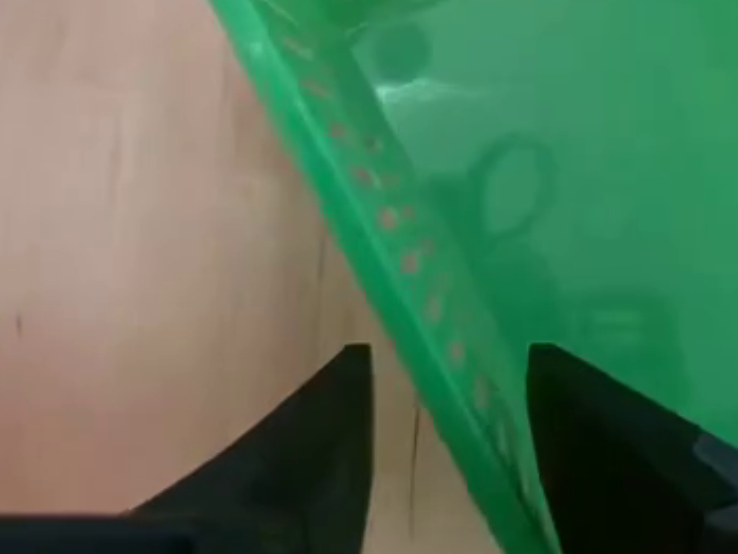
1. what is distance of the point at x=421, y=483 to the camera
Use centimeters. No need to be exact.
14
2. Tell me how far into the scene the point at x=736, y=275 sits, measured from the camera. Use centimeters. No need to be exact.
13
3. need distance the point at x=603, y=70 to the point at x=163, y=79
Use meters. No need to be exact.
0.08
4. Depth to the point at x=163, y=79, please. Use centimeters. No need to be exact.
13
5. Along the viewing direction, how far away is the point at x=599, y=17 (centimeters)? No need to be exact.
13
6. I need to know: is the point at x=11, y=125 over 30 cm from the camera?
no
